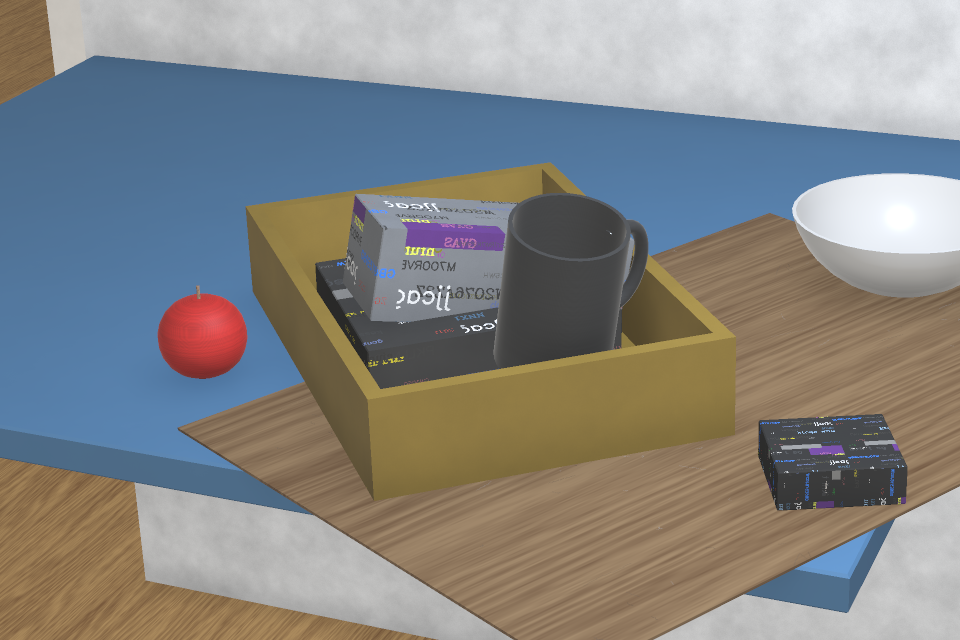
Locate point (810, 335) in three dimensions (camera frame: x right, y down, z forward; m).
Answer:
(0.252, 0.012, 1.647)

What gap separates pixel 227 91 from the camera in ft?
7.430

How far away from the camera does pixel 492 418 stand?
1436 millimetres

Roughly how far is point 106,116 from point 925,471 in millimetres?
1065

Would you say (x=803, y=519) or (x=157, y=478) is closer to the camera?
(x=803, y=519)

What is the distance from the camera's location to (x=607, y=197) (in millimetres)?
1939

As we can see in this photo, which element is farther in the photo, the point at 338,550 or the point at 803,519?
the point at 338,550

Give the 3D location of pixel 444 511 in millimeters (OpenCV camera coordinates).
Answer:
(-23, 126, 1416)

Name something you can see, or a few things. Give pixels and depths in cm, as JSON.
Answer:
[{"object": "bowl", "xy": [885, 226], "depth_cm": 179.3}]

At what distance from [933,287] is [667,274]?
0.777 feet

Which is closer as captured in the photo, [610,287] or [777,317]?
[610,287]

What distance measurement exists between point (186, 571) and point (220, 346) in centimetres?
111.2

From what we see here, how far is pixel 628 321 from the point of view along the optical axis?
64.61 inches

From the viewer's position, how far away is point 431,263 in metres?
1.540

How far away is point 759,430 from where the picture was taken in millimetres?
1457

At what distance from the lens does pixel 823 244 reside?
1677mm

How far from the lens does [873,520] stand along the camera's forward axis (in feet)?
4.543

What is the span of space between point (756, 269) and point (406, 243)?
369 mm
